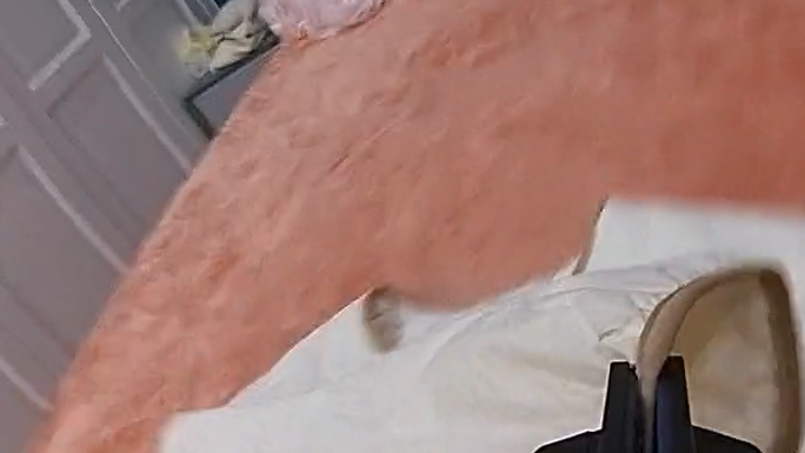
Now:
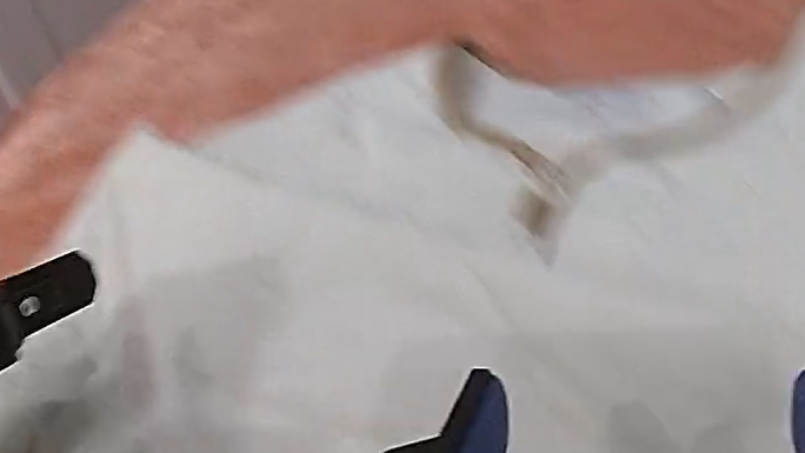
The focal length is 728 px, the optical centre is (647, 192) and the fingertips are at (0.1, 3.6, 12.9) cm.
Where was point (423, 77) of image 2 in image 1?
[361, 329]
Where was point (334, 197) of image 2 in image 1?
[328, 433]
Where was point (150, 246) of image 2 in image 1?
out of view
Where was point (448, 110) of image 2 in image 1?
[386, 349]
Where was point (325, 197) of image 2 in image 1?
[322, 434]
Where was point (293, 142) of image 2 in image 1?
[288, 397]
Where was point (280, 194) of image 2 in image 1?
[292, 441]
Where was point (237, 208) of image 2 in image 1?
out of view
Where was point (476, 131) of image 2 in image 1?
[409, 360]
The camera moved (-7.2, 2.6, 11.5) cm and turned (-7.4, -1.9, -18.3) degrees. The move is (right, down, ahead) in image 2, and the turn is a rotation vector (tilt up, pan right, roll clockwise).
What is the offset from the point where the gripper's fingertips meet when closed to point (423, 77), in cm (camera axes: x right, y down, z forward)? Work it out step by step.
Match in image 1: (361, 329)
Lens distortion: too large to triangulate
Depth by eye ~ 32.3 cm
Right of the camera ~ -10.4 cm
Down from the camera ~ -5.3 cm
From the fingertips = (right, down, depth) - fingertips = (-10.4, -5.3, 32.3) - (0.1, 3.6, 12.9) = (-10.5, -8.9, 19.4) cm
Between the fingers? no
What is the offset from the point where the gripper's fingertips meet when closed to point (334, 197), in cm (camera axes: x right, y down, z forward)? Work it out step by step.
Match in image 1: (328, 433)
Lens distortion: too large to triangulate
Depth by eye ~ 27.7 cm
Right of the camera ~ -12.7 cm
Down from the camera ~ 0.2 cm
From the fingertips = (right, down, depth) - fingertips = (-12.7, 0.2, 27.7) - (0.1, 3.6, 12.9) = (-12.8, -3.4, 14.8) cm
Between the fingers? no
